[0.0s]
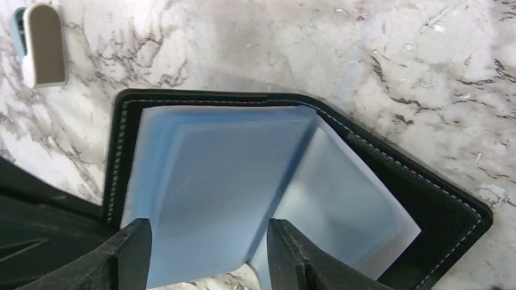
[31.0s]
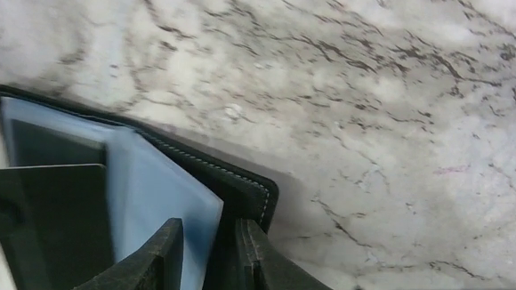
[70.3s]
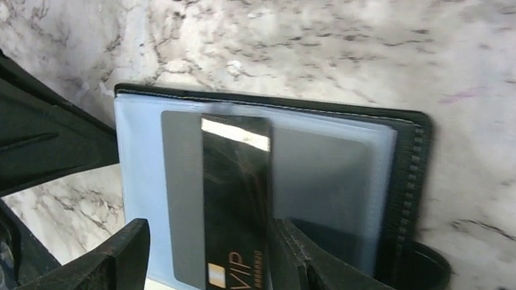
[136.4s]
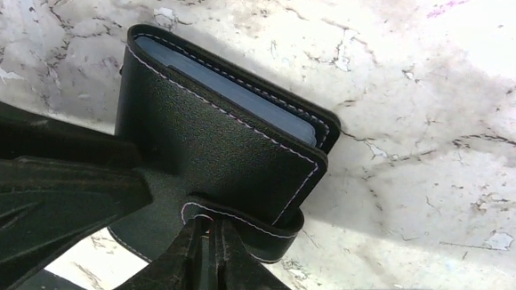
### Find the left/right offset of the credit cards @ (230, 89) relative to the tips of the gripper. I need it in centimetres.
0.8 centimetres right

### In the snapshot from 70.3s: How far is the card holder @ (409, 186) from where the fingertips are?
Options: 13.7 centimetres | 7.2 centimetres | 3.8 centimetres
7.2 centimetres

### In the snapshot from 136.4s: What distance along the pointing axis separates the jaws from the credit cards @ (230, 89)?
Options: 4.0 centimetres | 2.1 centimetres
2.1 centimetres

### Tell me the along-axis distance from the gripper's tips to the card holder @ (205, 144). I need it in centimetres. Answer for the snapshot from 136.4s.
1.1 centimetres

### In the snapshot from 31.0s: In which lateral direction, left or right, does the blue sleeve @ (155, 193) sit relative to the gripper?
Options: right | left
left

